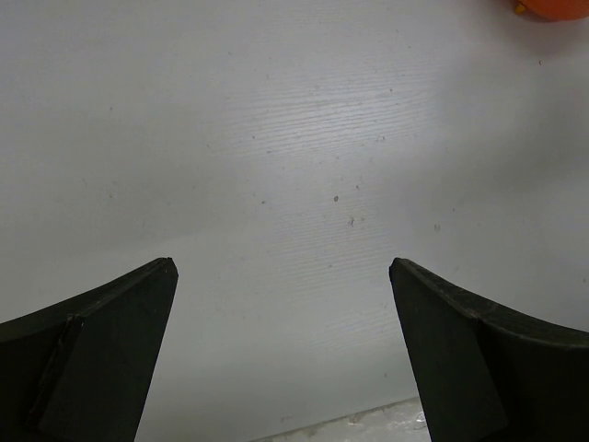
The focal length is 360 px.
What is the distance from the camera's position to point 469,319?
84 mm

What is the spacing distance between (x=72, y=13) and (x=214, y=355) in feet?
1.107

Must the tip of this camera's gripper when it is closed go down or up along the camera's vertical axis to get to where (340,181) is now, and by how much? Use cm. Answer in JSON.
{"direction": "up", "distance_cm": 5.9}

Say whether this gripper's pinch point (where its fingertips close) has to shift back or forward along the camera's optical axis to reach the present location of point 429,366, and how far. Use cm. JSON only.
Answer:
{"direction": "back", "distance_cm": 3.9}

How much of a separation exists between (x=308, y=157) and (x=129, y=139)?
16.6cm

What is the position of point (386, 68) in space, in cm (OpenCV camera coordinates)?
(9.1, -16.0, 36.4)

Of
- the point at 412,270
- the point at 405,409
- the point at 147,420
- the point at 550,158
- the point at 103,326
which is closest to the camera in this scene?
the point at 103,326

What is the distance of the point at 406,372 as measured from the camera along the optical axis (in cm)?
35.1

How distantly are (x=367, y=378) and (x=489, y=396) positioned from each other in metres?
0.293

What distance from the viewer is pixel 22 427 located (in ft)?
0.233

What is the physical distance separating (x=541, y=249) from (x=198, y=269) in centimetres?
35.4

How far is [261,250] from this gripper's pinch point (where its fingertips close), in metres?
0.190

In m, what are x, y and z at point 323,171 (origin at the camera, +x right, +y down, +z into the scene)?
(0.026, -0.053, 0.349)

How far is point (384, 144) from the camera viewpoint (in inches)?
14.15

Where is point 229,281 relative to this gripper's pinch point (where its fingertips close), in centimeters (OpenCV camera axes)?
(-5.6, 3.4, 18.3)

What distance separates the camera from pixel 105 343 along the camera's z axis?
3.77 inches

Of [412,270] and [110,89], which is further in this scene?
[110,89]

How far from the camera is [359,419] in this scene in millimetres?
342

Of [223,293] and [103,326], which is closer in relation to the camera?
[103,326]

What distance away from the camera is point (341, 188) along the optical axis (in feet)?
1.152

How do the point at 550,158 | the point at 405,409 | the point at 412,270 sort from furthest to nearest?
1. the point at 550,158
2. the point at 405,409
3. the point at 412,270

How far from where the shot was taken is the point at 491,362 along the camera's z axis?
0.075 m

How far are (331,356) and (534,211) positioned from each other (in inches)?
10.36

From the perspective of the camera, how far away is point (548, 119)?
38.8cm

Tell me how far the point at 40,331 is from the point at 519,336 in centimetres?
9.7

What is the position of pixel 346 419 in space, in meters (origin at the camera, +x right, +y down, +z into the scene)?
(0.047, 0.184, 0.341)

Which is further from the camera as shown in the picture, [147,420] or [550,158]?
[550,158]
